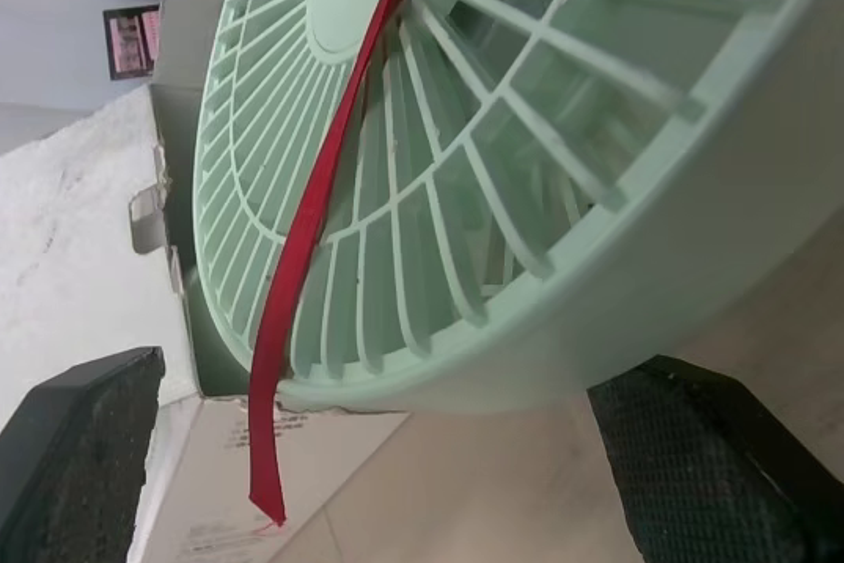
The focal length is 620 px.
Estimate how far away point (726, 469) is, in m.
0.066
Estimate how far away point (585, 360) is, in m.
0.067
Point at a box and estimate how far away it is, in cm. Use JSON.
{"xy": [84, 274], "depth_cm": 21.3}
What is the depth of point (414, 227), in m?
0.076
